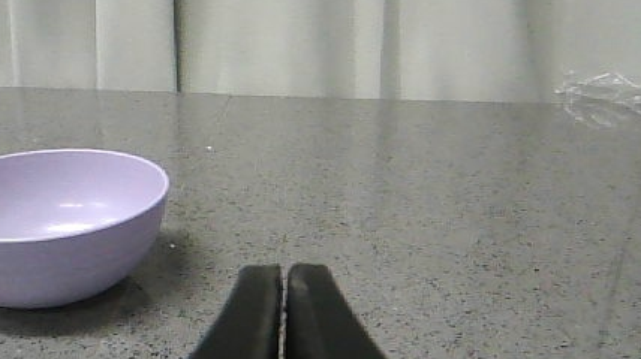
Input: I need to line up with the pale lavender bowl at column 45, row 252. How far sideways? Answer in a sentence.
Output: Lining my fingers up with the pale lavender bowl at column 45, row 252 takes a sideways move of 4.3 inches left.
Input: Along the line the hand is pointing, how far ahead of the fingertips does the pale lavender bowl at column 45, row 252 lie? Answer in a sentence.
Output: The forward offset of the pale lavender bowl at column 45, row 252 from the gripper's fingertips along the tool axis is 8.1 inches.
